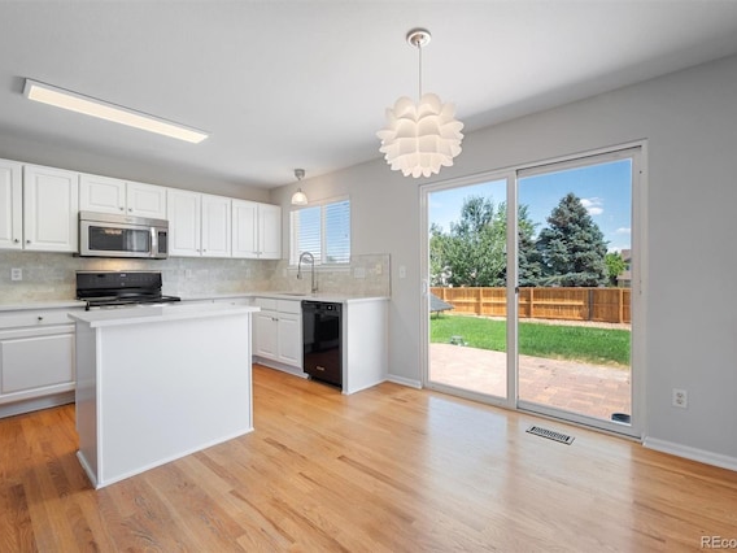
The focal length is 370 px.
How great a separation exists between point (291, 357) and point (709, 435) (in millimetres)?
3504

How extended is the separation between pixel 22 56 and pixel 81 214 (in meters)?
1.74

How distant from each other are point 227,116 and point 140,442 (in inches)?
94.6

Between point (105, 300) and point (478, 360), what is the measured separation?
3.61 m

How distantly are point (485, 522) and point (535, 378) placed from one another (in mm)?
1614

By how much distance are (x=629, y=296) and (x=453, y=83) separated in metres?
1.92

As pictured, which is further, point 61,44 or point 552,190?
point 552,190

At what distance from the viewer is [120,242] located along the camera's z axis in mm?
3789

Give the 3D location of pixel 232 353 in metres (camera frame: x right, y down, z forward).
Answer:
(-0.95, 0.54, 2.58)

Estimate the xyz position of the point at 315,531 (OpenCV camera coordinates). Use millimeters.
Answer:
(-236, 1149, 1664)

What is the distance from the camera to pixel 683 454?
2290 mm

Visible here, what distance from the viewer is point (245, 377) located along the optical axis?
105 inches

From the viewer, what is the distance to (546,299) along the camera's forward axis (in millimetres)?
2956

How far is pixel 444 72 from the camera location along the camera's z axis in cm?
232

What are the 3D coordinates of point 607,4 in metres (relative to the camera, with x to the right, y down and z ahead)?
(1.13, -1.28, 1.74)

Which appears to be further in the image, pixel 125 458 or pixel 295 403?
pixel 295 403

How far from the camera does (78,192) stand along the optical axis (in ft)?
11.6

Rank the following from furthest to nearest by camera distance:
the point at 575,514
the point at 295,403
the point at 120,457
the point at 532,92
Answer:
the point at 295,403
the point at 532,92
the point at 120,457
the point at 575,514

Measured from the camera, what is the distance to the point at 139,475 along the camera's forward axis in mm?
2111

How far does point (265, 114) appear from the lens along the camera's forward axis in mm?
2956

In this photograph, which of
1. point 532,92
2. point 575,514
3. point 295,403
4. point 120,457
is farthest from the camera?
point 295,403

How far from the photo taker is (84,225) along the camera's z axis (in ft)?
11.6

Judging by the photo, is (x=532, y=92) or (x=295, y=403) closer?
(x=532, y=92)
